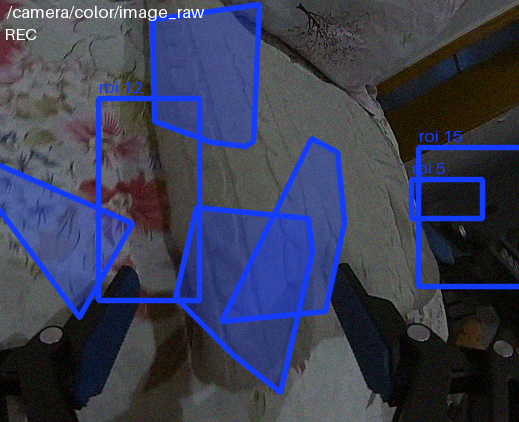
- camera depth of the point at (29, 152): 10.5 cm
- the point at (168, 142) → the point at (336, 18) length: 27.7 cm
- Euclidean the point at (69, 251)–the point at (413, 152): 186.3 cm
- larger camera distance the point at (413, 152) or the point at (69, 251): The point at (413, 152)
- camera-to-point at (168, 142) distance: 13.7 cm
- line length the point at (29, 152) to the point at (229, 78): 9.9 cm
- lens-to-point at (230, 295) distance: 11.4 cm
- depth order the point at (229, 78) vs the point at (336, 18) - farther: The point at (336, 18)
